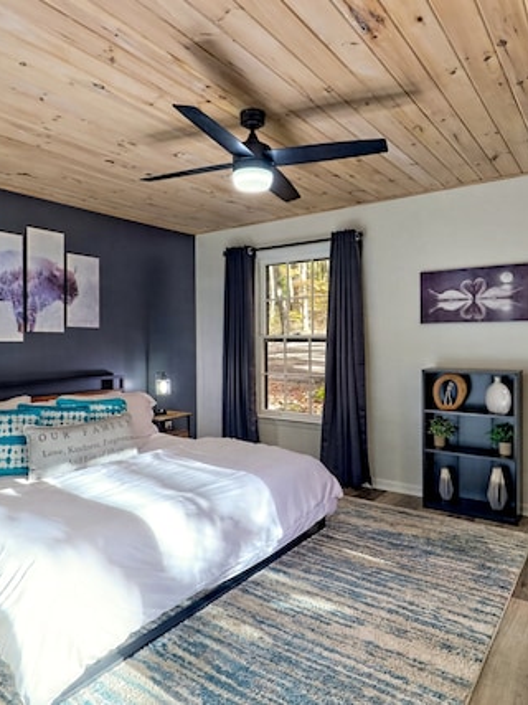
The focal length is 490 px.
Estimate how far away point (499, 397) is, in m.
3.74
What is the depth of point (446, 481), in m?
4.01
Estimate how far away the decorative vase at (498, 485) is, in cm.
375.6
